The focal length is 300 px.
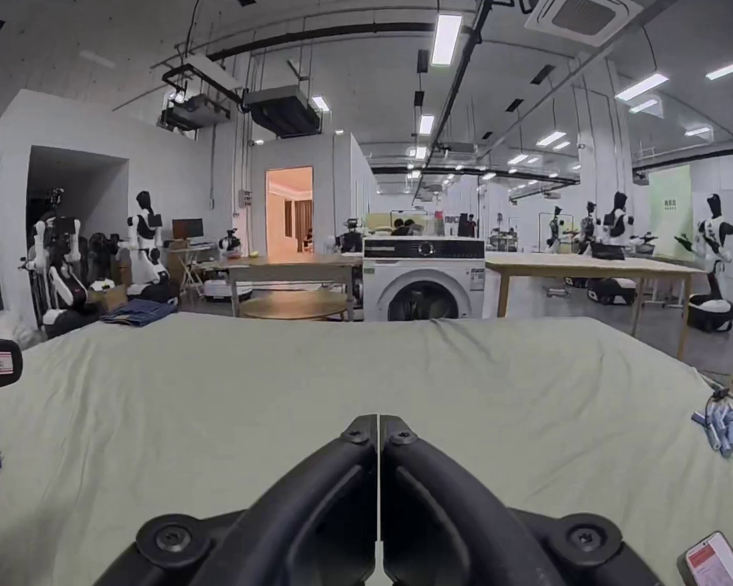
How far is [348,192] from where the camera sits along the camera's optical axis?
6108mm

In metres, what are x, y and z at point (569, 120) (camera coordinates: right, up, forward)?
(5.191, 4.464, 5.578)

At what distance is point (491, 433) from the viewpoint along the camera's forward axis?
390mm

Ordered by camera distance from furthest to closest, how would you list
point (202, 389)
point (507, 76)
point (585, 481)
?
point (507, 76) > point (202, 389) > point (585, 481)

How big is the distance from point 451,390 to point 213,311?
3418mm

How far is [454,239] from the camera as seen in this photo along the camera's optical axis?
1.314 metres

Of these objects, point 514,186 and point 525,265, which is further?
point 514,186

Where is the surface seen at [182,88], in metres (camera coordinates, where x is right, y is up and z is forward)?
(-3.322, 3.602, 3.784)

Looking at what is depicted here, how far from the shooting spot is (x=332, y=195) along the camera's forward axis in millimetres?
6118

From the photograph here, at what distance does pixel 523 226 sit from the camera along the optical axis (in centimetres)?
719.3

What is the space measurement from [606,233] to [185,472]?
15.993 feet

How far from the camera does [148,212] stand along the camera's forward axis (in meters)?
3.008

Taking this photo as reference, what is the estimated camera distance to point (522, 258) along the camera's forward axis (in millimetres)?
1467

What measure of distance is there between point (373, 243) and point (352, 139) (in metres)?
5.667

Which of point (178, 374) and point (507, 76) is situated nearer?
point (178, 374)

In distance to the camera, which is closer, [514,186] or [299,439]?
[299,439]

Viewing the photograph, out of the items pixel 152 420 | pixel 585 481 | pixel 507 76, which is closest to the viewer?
pixel 585 481

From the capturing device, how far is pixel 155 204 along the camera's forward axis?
427.0 centimetres

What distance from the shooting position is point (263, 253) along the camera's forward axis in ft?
21.234

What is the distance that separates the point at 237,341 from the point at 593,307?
3.994 m

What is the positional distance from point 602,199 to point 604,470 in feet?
22.079

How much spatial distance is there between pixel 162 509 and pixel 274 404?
276 millimetres

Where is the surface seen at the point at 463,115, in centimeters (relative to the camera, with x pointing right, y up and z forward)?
(303.2, 558.5, 792.2)
